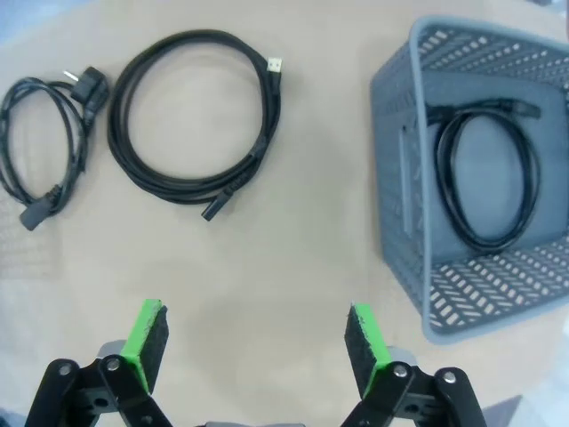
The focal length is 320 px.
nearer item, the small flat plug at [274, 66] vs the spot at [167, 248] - The small flat plug at [274, 66]
